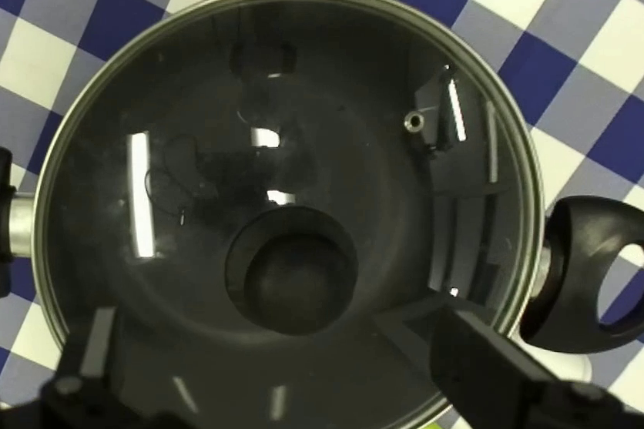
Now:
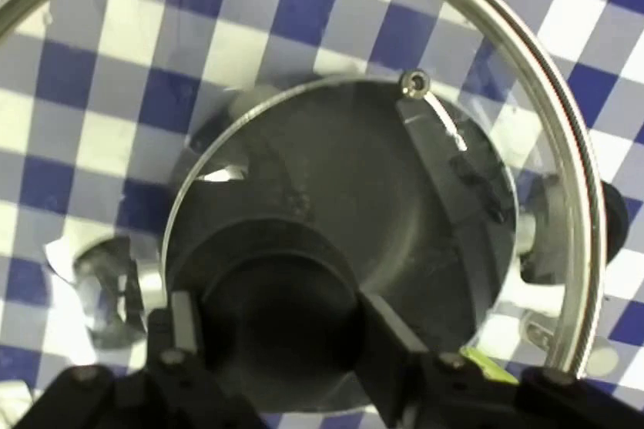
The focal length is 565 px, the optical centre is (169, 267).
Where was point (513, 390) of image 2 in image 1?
on the gripper
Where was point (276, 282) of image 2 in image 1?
moved
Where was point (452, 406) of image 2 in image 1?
on the gripper
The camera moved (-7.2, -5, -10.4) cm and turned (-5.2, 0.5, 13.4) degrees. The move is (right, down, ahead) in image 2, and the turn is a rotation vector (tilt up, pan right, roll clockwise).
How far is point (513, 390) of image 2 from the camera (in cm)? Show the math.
Match in image 1: it moves with the camera, so can't triangulate
Depth by eye ≈ 12.2 cm
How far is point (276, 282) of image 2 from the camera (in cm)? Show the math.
Match in image 1: it moved, so can't triangulate
Depth by eye ≈ 15.3 cm
